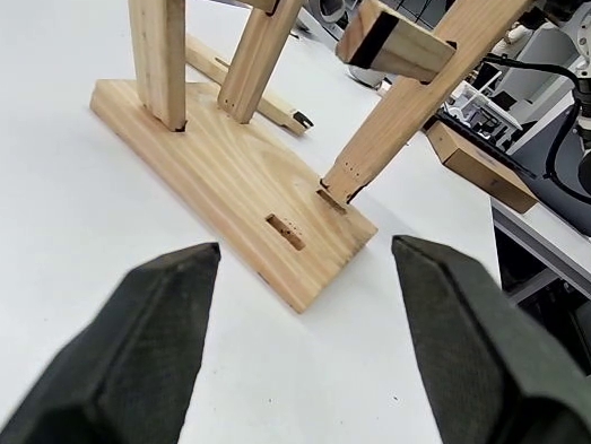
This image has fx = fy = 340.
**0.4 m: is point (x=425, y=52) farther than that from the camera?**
no

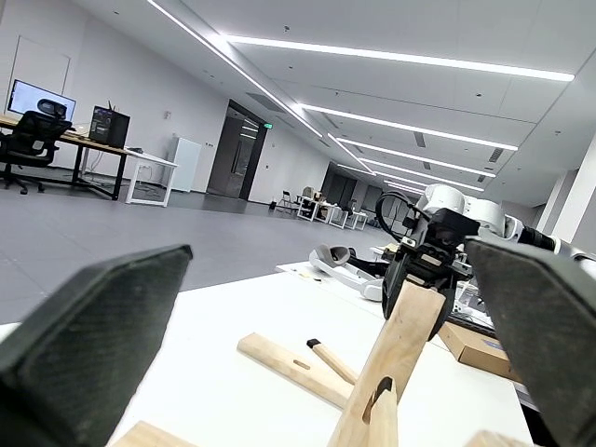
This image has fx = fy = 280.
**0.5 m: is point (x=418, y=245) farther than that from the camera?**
no

